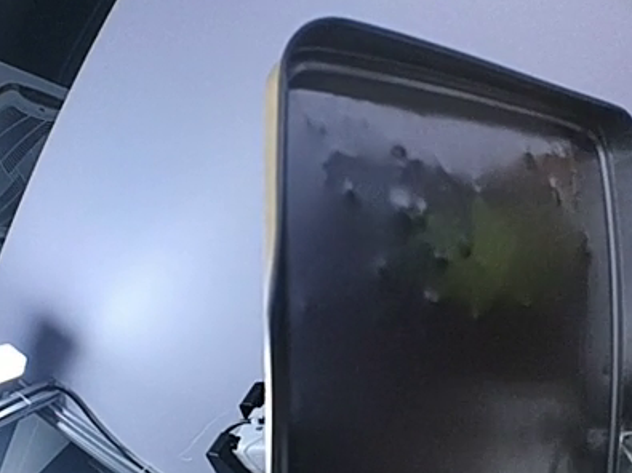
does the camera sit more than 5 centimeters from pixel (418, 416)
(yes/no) yes
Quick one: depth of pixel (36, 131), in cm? ~227.5 centimeters
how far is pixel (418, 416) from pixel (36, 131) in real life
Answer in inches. ~102.2 inches
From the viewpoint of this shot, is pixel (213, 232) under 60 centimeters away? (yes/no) no
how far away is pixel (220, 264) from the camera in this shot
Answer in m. ~0.730 meters
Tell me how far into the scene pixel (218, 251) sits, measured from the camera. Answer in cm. ~73.1 centimeters
